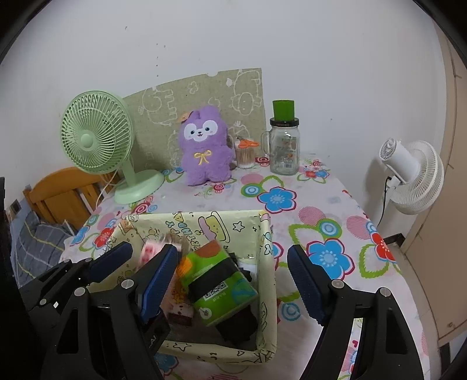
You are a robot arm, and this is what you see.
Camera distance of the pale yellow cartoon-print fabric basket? 14.4 cm
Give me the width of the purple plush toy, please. 12.3 cm
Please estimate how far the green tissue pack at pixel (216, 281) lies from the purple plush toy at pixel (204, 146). 35.0 cm
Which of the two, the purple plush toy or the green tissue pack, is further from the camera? the purple plush toy
